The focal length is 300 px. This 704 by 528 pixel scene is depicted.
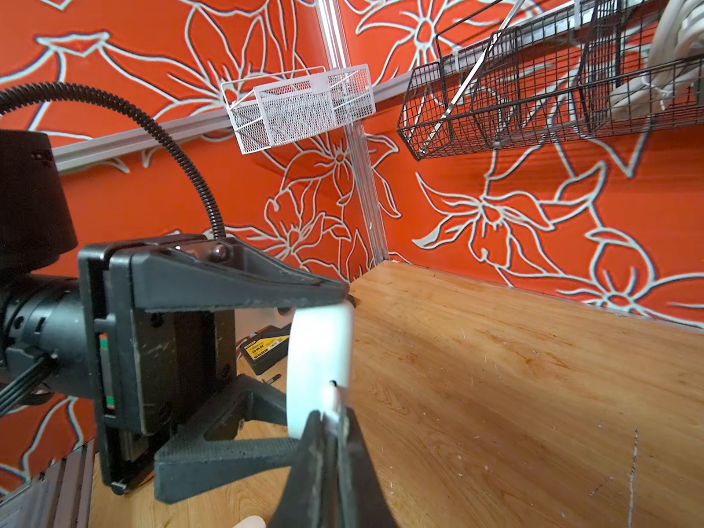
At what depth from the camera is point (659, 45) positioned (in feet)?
0.799

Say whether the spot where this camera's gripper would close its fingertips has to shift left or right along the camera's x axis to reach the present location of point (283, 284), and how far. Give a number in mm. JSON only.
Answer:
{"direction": "left", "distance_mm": 22}

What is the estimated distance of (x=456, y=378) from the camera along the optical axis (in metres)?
0.445

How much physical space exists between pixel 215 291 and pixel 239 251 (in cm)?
4.0

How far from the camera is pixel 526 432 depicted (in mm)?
356

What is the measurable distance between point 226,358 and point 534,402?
0.384 metres

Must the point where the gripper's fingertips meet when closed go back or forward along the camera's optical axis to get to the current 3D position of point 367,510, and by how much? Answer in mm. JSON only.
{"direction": "back", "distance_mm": 35}

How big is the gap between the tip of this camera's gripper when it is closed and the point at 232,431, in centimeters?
8.9

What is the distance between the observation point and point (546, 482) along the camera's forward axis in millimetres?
311

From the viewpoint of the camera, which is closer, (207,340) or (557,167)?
(207,340)

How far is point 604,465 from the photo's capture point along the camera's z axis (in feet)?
1.028

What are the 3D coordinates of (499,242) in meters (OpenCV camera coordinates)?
(0.292, -0.042, 0.615)

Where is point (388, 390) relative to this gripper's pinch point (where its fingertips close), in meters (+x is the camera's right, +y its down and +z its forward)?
(0.058, 0.128, 0.356)

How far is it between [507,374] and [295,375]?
40.8cm

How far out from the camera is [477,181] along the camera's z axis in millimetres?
595

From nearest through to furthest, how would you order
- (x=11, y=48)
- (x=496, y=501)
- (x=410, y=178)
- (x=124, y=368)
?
(x=124, y=368) → (x=496, y=501) → (x=11, y=48) → (x=410, y=178)

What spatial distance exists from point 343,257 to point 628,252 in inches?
21.86

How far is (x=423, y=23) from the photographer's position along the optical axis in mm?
530

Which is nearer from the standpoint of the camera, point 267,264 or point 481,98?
point 267,264

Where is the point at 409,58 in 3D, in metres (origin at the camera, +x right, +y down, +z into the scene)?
(0.110, -0.373, 0.576)

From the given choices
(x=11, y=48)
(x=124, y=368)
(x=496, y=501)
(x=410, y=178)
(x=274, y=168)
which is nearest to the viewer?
(x=124, y=368)

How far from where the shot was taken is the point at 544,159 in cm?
50.0

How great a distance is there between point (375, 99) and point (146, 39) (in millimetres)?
428

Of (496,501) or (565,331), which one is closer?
(496,501)

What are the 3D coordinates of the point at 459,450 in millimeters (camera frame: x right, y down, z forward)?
(122, 199, 354)

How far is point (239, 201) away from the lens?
0.606 m

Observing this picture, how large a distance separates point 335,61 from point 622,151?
0.562 metres
